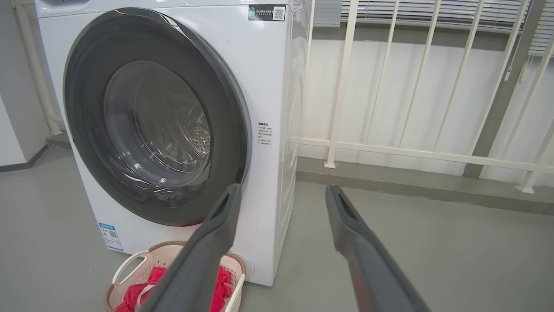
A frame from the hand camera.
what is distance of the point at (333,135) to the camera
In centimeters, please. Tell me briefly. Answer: I'd say 117.2 centimetres.
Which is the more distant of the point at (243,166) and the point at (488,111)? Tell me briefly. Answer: The point at (488,111) is further away.
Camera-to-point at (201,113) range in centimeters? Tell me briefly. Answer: The depth is 46.3 centimetres.
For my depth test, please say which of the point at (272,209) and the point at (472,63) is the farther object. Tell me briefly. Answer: Probably the point at (472,63).
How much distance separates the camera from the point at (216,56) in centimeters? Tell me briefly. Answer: About 37.9 centimetres.
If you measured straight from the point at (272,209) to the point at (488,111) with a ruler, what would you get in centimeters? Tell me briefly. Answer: roughly 129.8 centimetres
